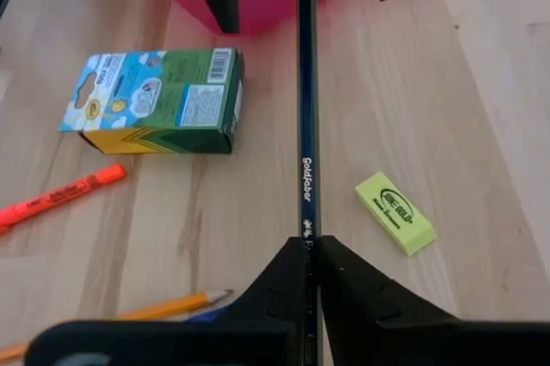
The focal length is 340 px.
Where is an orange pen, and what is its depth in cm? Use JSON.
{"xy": [27, 206], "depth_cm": 22.7}
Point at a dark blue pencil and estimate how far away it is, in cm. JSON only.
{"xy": [305, 158], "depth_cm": 11.2}
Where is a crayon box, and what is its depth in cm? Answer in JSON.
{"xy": [157, 100], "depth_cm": 22.6}
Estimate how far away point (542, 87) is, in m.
0.224
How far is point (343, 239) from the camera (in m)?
0.197
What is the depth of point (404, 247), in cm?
18.5
